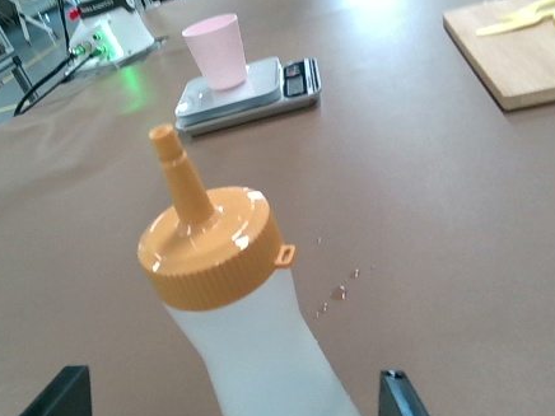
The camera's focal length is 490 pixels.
[request] Compute the depth of the ribbed orange cap in camera coordinates.
[reply] The camera is 167mm from the ribbed orange cap.
[request] Planning a pinch grasp on the pink cup: how wide is it?
[reply] It's about 66mm across.
[request] Estimate the physical length of the pink cup from the picture.
[reply] I'd put the pink cup at 102mm.
[request] Tell me how far into the scene the pink cup sits, measured from the camera.
[reply] It's about 625mm away.
